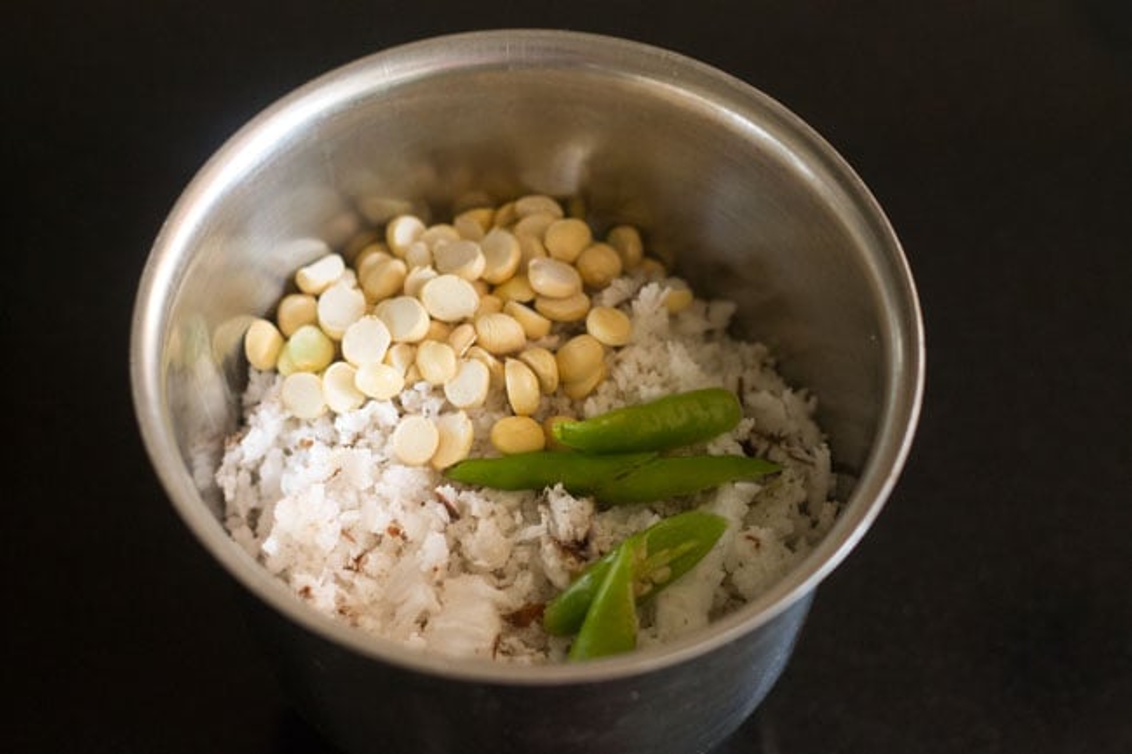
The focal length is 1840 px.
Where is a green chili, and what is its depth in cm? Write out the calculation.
Position in the image: (547, 471)
Opposite edges: (444, 474), (655, 457)
Size in pixels = √((655 - 444)² + (474 - 457)²) = 212 px
True size ≈ 3.2 cm
Distance = focal length · true size / size in pixels = 1840 · 3.2 / 212 = 27.8 cm
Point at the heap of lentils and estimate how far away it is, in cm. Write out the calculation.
Position in the image: (457, 321)
Opposite edges: (251, 363), (687, 286)
Size in pixels = √((687 - 251)² + (363 - 286)²) = 443 px
True size ≈ 7.1 cm
Distance = focal length · true size / size in pixels = 1840 · 7.1 / 443 = 29.5 cm
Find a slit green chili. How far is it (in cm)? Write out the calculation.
Position in the image: (655, 424)
Opposite edges: (558, 439), (741, 408)
Size in pixels = √((741 - 558)² + (439 - 408)²) = 186 px
True size ≈ 2.8 cm
Distance = focal length · true size / size in pixels = 1840 · 2.8 / 186 = 27.7 cm
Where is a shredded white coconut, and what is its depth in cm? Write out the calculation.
Position in the image: (519, 537)
Opposite edges: (237, 537), (828, 458)
Size in pixels = √((828 - 237)² + (537 - 458)²) = 596 px
True size ≈ 8.8 cm
Distance = focal length · true size / size in pixels = 1840 · 8.8 / 596 = 27.2 cm
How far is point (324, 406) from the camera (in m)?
0.29
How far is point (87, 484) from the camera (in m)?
0.29
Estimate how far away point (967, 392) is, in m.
0.31
